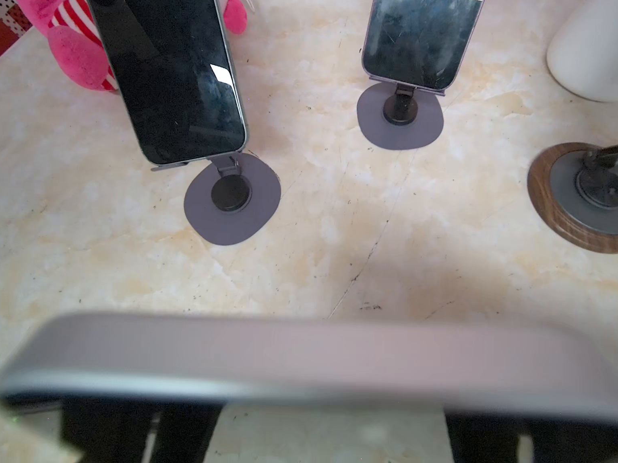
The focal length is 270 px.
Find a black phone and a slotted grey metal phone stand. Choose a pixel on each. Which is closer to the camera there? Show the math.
Black phone: at (423, 13), depth ~ 18.5 cm
Slotted grey metal phone stand: at (232, 194), depth ~ 23.8 cm
Depths: 18.5 < 23.8
Answer: black phone
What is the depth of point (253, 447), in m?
0.173
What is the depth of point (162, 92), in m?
0.166
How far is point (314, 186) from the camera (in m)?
0.244
